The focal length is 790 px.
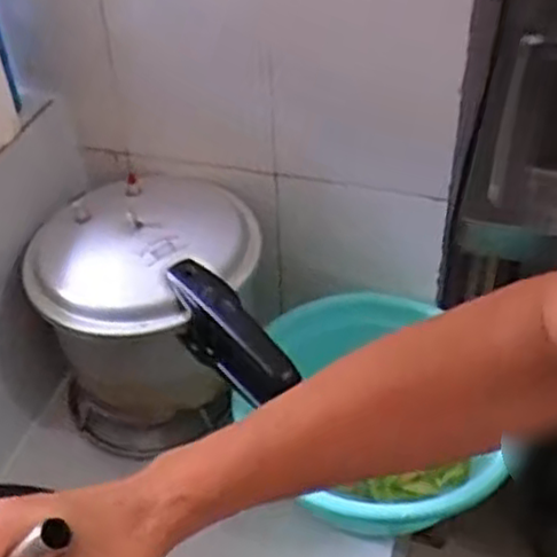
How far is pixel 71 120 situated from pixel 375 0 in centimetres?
40.6

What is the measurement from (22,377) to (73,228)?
0.207 meters

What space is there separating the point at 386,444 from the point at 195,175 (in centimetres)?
62.0

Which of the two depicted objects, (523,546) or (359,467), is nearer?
(359,467)

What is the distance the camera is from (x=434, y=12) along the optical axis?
2.820ft

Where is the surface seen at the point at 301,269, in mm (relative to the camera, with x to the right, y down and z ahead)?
(30, -12, 1033)

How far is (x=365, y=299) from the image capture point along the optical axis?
0.977 m

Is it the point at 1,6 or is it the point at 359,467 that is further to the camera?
the point at 1,6

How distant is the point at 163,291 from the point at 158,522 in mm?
453

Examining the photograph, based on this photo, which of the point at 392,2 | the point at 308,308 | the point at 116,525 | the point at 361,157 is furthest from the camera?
the point at 361,157

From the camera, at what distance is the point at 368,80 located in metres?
1.084

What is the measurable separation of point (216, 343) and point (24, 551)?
433 mm

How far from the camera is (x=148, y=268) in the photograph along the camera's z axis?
0.837 metres

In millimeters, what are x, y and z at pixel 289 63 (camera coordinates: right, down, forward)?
(14, -287, 1045)

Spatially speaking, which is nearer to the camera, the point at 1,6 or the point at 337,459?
the point at 337,459

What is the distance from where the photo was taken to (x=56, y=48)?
3.095ft

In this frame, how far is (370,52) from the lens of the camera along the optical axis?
0.997 m

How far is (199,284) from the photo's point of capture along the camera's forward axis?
80.1 cm

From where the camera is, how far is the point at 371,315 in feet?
3.200

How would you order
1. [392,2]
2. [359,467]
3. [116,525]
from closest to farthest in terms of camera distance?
[116,525] < [359,467] < [392,2]

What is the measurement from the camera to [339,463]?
0.406 metres

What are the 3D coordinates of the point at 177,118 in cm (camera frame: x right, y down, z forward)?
(-13.3, -21.0, 102.0)

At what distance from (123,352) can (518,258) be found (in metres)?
0.468
